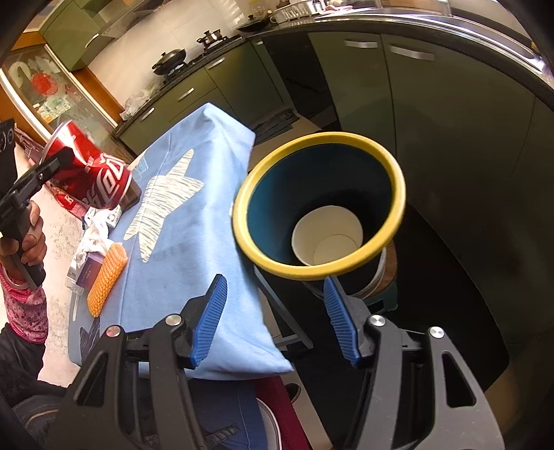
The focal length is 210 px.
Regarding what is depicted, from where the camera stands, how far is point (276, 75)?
1.260 m

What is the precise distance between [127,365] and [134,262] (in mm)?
287

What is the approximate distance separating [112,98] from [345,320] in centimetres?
241.1

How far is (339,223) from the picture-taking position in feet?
1.364

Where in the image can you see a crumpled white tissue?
(97, 235)

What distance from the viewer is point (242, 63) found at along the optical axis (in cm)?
124.9

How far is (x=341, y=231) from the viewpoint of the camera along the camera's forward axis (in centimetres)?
42.3

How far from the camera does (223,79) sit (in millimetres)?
1302

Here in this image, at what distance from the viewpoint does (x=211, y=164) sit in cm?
32.1

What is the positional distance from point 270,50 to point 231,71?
0.420 metres

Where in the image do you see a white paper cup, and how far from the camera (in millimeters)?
[327, 240], 441 millimeters

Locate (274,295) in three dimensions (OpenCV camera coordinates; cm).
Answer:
(-0.1, 20.5, 62.0)

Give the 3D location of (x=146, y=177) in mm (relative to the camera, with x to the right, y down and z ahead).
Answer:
(-310, -119, 439)

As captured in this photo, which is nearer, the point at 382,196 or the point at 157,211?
the point at 382,196

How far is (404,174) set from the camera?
699 mm

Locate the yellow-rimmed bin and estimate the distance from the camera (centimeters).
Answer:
[319, 204], 41.2 centimeters

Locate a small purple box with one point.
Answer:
(89, 275)

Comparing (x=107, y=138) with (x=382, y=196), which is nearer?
(x=382, y=196)

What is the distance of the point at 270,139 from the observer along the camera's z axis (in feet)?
5.135

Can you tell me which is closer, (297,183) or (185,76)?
(297,183)

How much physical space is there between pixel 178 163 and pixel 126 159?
1421 millimetres
